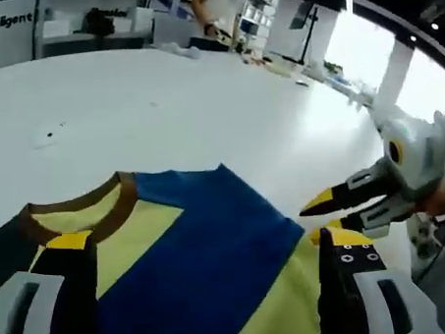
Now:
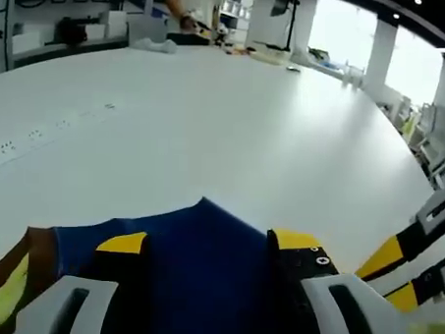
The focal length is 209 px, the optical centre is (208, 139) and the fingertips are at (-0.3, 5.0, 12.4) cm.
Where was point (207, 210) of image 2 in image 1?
[226, 178]
